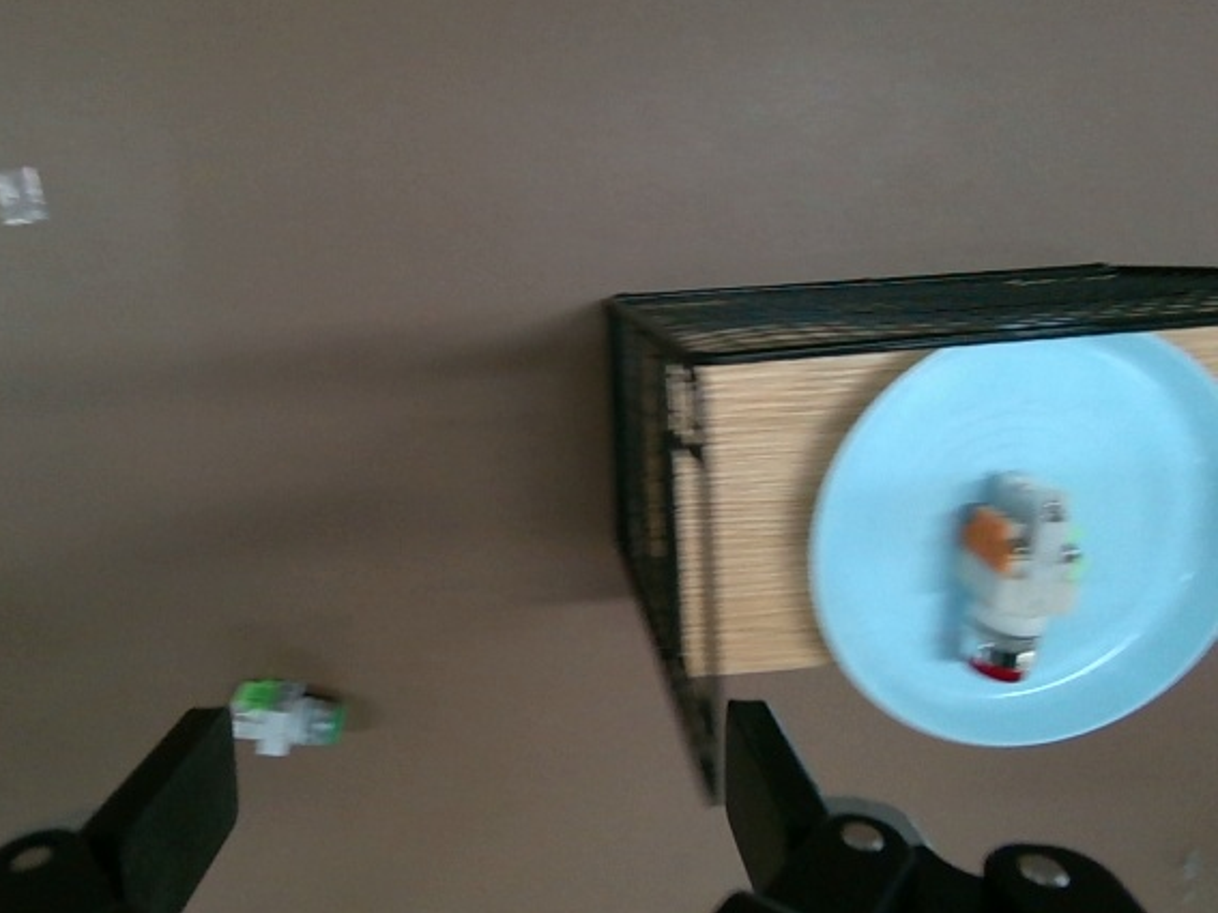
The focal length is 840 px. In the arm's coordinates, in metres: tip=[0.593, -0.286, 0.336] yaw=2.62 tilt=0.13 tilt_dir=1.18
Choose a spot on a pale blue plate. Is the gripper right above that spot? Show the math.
Pale blue plate: pixel (1111, 419)
Spot straight below the gripper: (509, 389)
Error right in the image ≈ 0.253 m
Error up in the image ≈ 0.012 m (measured parallel to the ground, though from here the point appears below the landing spot)
Image right, in the arm's axes = (cos(yaw), sin(yaw)) = (cos(2.62), sin(2.62)) = (-0.867, 0.498)
Image up, in the arm's axes = (-sin(yaw), cos(yaw)) = (-0.498, -0.867)
Move = error right × image right + error up × image up = 0.253 × (-0.867, 0.498) + 0.012 × (-0.498, -0.867) = (-0.225, 0.116) m
Target = tip + move = (0.593, -0.286) + (-0.225, 0.116) = (0.368, -0.170) m
Length of the move = √((-0.225)² + 0.116²) = 0.253 m
Lined up (within 0.02 m)? 0.253 ≥ 0.02, so no
